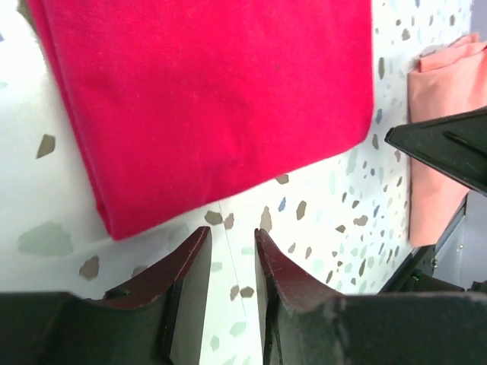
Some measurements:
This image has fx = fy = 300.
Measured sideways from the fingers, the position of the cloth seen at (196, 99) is 0.017 meters left.
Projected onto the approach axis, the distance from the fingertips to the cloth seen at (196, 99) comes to 0.049 meters.
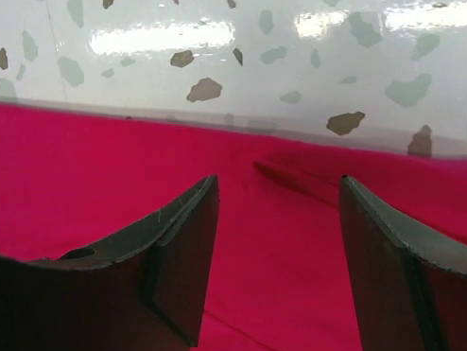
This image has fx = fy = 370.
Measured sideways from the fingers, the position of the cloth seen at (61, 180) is 0.133 meters left.
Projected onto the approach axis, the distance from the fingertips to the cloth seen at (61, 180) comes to 0.044 meters.
